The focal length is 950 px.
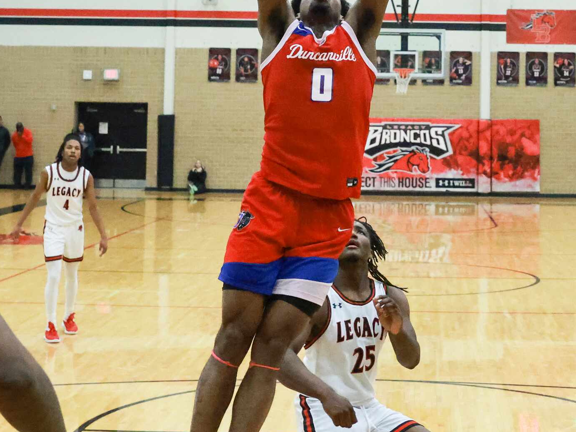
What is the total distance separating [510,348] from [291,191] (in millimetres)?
4842

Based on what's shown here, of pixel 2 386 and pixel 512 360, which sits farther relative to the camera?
pixel 512 360

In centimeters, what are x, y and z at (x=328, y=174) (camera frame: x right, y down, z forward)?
(14, -14, 323)

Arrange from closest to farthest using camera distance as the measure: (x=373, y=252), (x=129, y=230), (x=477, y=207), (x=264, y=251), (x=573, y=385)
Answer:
(x=264, y=251) → (x=373, y=252) → (x=573, y=385) → (x=129, y=230) → (x=477, y=207)

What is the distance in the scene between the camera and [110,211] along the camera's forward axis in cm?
1827

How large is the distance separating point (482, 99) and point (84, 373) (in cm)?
1649

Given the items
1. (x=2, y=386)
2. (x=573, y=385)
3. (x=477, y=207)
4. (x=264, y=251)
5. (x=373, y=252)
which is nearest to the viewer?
(x=2, y=386)

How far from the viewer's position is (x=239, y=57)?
22.0 metres

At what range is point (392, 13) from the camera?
851 inches

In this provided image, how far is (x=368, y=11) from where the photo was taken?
338 centimetres

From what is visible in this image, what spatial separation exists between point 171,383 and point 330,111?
3.73 meters

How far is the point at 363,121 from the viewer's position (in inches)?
132

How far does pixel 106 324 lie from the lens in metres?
8.55

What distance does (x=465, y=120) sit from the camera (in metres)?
21.8

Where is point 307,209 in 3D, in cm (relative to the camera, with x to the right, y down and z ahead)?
(7, -2, 326)

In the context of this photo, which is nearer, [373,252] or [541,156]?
[373,252]

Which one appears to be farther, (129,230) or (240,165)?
(240,165)

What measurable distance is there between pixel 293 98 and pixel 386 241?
11.0m

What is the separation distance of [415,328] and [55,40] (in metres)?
15.8

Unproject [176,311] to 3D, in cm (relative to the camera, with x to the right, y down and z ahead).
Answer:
(-105, 90, 903)

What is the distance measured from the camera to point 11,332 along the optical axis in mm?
1565

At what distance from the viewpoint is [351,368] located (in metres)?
3.72

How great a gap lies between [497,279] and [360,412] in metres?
7.57
